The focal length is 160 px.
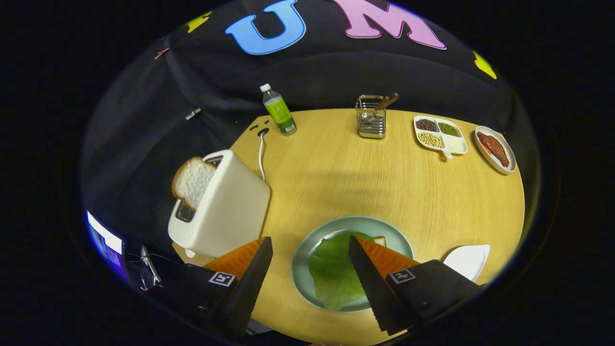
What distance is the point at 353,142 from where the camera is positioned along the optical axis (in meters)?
0.43

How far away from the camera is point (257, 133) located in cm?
67.4

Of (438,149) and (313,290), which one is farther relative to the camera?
(438,149)

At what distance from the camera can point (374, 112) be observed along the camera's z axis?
1.153ft

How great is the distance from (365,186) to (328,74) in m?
0.49

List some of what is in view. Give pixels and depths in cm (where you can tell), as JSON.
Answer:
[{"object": "pale green plate", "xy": [307, 250], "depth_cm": 26.0}, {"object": "metal utensil holder", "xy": [371, 117], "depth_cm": 37.1}, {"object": "green leaf", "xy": [332, 269]}, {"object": "white tray", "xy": [467, 260]}, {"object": "cream toaster", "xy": [226, 207], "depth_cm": 24.2}, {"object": "green-labelled bottle", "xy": [278, 110], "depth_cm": 46.1}]

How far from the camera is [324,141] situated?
0.48m

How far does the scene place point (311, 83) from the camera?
52.9 centimetres

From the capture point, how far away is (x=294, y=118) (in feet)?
2.12

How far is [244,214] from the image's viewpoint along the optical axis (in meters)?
0.29

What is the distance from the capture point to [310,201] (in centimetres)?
35.7

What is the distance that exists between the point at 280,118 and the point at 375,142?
0.32 meters

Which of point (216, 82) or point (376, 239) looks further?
point (216, 82)

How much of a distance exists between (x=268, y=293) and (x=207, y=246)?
17.6 centimetres

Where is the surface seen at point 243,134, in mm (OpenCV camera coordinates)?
(-351, -261, 726)

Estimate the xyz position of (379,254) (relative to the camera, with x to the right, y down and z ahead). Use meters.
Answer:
(0.053, 0.068, 0.102)

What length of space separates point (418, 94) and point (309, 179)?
532 millimetres

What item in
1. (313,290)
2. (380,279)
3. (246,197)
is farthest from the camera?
(246,197)
